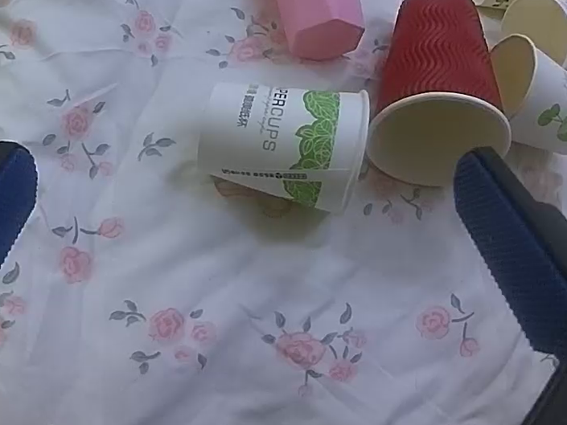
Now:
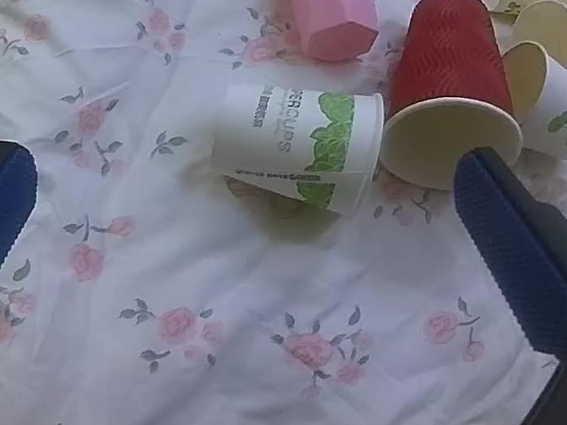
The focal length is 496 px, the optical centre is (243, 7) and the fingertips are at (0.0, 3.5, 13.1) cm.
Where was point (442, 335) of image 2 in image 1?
[436, 331]
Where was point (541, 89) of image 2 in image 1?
[530, 82]
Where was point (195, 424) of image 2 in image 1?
[191, 423]
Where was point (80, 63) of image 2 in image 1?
[67, 66]
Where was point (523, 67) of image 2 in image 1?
[511, 60]
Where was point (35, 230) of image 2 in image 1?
[26, 233]
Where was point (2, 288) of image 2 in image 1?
out of view
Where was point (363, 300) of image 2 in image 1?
[355, 297]
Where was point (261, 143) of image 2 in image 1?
[246, 142]
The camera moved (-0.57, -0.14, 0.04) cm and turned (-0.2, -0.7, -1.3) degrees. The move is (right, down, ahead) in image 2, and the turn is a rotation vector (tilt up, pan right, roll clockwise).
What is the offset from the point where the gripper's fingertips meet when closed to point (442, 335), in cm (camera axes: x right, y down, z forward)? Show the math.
Match in image 1: (436, 331)
Lens distortion: too large to triangulate
Estimated depth ≈ 21.9 cm
Right of the camera ≈ 11.2 cm
Down from the camera ≈ 18.6 cm
From the fingertips = (right, down, depth) - fingertips = (11.2, 18.6, 21.9) - (0.0, 3.5, 13.1) = (11.2, 15.1, 8.8) cm
Would the fingertips close on that exact spot? no
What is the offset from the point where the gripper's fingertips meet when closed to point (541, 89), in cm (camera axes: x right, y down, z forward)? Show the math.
Match in image 1: (530, 82)
Lens distortion: too large to triangulate
Estimated depth ≈ 26.2 cm
Right of the camera ≈ 18.3 cm
Down from the camera ≈ 5.1 cm
From the fingertips = (right, down, depth) - fingertips = (18.3, 5.1, 26.2) - (0.0, 3.5, 13.1) = (18.3, 1.6, 13.1) cm
Would the fingertips close on that exact spot? no
